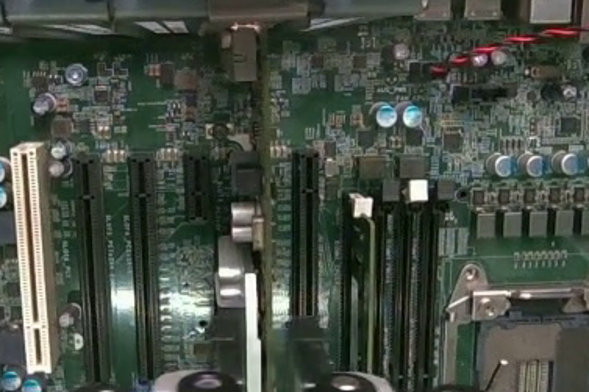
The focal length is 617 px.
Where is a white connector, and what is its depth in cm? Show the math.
Pixel: (30, 258)
Endpoints: (29, 142), (41, 371)
Size in the image = √((41 − 29)² + (371 − 142)²) = 229 px
True size ≈ 8.7 cm
Depth = focal length × true size ÷ size in the image = 617 × 8.7 ÷ 229 = 23.4 cm
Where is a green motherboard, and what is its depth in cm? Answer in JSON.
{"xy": [185, 100], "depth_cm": 23.0}
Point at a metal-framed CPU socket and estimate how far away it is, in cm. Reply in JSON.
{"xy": [542, 336], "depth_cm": 24.8}
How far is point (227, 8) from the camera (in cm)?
12.0
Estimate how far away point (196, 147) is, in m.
0.23
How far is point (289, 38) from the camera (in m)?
0.23
